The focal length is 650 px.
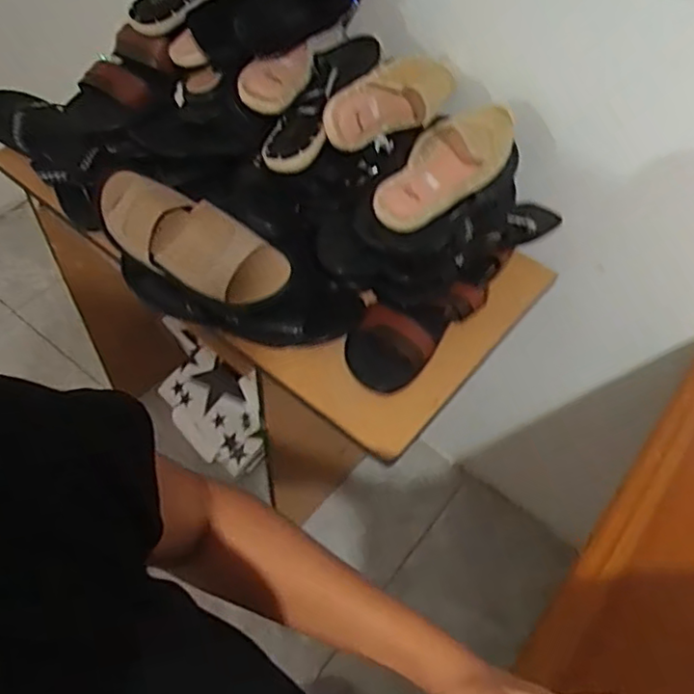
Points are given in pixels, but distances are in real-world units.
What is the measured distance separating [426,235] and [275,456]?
645mm

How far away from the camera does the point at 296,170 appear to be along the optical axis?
2.450ft

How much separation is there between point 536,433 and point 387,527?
41.3 cm

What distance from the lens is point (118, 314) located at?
1370 mm

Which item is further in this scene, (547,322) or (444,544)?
(444,544)

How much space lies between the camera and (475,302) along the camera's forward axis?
842mm

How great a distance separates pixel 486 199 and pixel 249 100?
30.8 centimetres

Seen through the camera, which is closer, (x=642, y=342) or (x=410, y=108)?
(x=410, y=108)

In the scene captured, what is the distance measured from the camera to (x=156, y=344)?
1.418m

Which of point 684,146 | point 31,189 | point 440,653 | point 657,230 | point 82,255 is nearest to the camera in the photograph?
point 440,653

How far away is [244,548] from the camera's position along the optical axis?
426 mm

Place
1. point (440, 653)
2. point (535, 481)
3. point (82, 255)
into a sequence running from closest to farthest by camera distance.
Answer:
1. point (440, 653)
2. point (82, 255)
3. point (535, 481)

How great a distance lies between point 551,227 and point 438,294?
0.211m

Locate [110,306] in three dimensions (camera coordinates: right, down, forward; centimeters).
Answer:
(-49.3, -8.5, 135.1)

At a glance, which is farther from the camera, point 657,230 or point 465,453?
point 465,453

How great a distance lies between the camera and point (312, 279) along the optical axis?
34.18 inches

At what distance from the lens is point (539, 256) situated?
0.965 meters

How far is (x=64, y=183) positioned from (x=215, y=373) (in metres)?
0.507

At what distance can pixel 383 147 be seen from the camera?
0.821 metres

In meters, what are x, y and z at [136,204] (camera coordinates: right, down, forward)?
(-0.276, -0.187, 0.851)

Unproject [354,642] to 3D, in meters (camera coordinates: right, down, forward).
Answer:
(0.005, 0.190, 0.416)

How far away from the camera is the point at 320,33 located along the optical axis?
0.843 m

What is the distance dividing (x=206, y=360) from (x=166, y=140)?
0.567 m
